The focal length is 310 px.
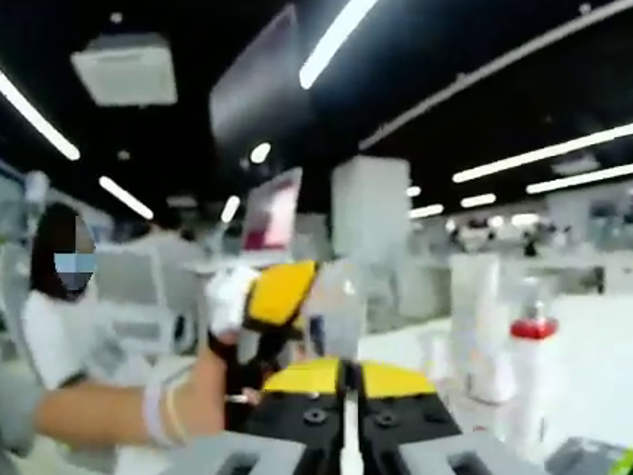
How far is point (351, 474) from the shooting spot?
0.694ft

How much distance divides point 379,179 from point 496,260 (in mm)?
4867

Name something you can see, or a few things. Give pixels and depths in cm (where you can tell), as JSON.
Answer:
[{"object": "seated person", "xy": [60, 321]}, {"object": "green printed packet", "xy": [627, 474]}, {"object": "tall white bottle", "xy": [480, 328], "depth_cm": 23.7}]

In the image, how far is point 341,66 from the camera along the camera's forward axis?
2.856 meters

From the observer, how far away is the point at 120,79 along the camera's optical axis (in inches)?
86.72

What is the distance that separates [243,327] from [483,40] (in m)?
3.115

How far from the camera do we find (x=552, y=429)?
0.195 metres

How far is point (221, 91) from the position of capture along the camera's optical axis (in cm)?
108.9

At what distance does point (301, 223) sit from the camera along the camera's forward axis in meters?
5.555

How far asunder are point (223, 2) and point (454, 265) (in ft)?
8.493

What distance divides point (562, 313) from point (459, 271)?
59.5 centimetres

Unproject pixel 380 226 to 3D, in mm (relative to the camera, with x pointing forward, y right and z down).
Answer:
(4710, 985, -168)

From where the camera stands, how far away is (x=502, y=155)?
4.046m

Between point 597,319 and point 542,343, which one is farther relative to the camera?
point 597,319

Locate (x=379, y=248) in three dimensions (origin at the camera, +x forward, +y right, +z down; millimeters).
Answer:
(4601, 939, 167)

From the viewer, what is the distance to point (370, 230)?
4643 mm

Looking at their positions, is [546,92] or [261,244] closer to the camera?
[261,244]

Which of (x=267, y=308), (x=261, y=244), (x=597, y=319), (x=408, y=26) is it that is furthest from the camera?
(x=408, y=26)
